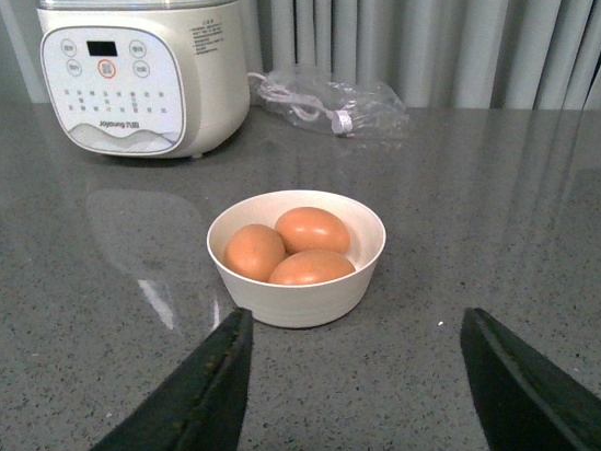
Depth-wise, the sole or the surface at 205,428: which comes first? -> Not in the image
What's the depth to the surface at 501,4 in centimetres? -> Roughly 61.9 cm
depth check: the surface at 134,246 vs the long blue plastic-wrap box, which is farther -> Long blue plastic-wrap box not found
Find a pale curtain. Give the pixel, then the depth in centimetres. -> 454,21, 66.0 cm
Point to the white bowl, then give the depth in centimetres. -> 302,302, 25.3 cm
